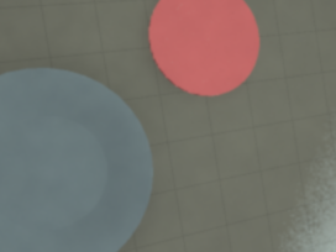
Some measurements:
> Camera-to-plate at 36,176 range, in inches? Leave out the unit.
11.5
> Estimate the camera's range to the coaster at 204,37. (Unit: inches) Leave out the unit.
12.9
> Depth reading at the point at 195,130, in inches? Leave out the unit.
12.8
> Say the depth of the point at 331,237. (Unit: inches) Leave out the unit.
13.9
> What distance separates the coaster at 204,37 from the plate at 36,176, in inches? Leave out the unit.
7.2
